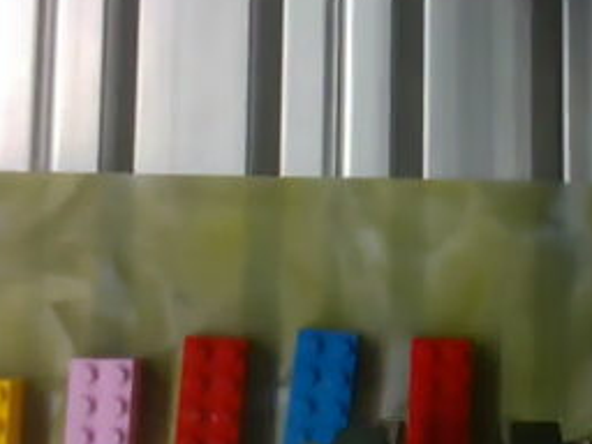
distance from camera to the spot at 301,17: 29.6 centimetres
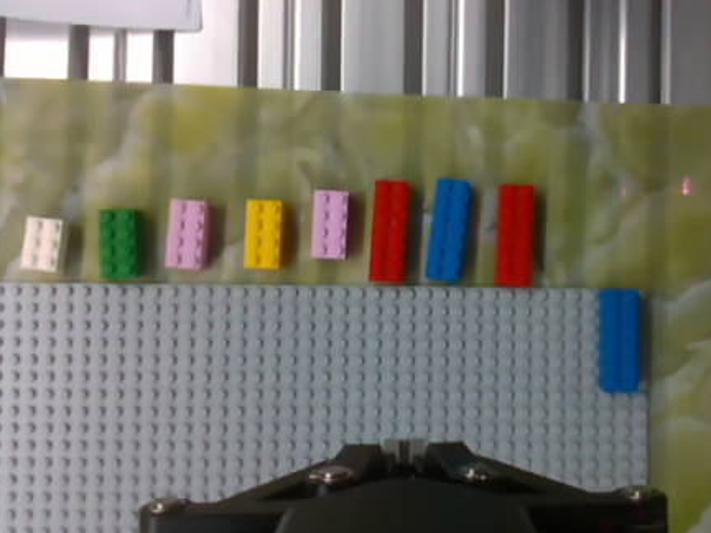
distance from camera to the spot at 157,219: 36.1 centimetres
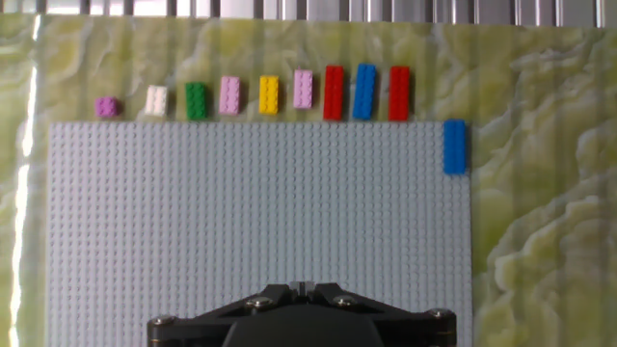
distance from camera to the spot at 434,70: 38.9 centimetres
